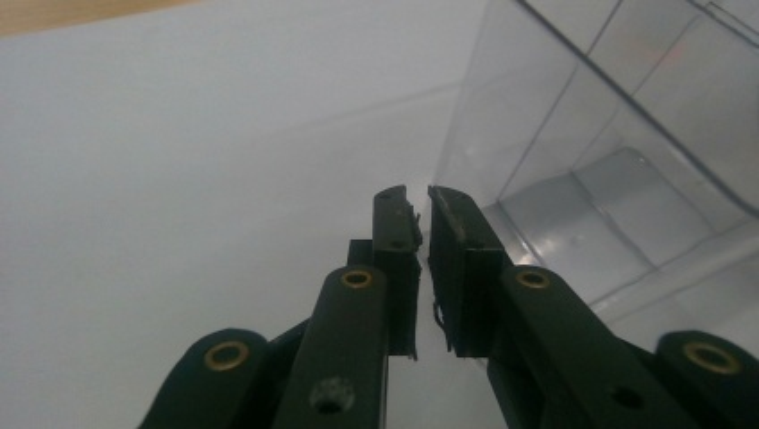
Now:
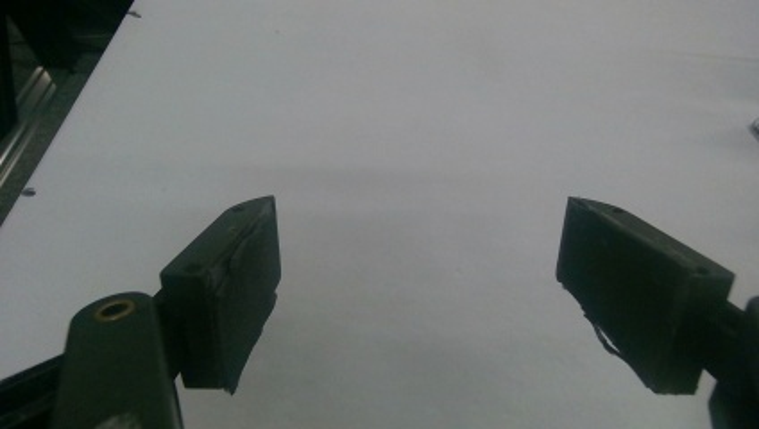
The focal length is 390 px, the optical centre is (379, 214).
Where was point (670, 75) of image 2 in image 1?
[322, 163]
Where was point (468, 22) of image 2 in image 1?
out of view
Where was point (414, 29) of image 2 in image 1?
out of view
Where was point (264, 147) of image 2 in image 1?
out of view
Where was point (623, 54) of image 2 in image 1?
[255, 147]
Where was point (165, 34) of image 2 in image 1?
out of view
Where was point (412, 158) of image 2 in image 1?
out of view
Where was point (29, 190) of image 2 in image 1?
out of view
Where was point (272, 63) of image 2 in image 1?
out of view
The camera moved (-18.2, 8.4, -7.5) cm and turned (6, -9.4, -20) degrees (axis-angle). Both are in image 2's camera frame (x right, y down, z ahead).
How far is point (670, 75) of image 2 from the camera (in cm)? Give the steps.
Same point in image 1: (322, 163)
Lens distortion: small
With the camera's turn undone = (322, 163) rotated by (-6, 9.4, 20) degrees = (399, 198)
Disparity in x = 399 - 670 = -271 px
Pixels from centre = 399 - 379 = 20 px
Depth = (focal length * move right - pixels from centre * move ahead) / disparity = (390 * (-18.2) - 20 * (-7.5)) / (-271) = (-7098 - (-150)) / (-271) = -6948 / (-271) = 25.6 cm
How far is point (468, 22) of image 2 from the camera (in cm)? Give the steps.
Same point in image 1: out of view, so can't triangulate
Estimated depth ~ 25.9 cm
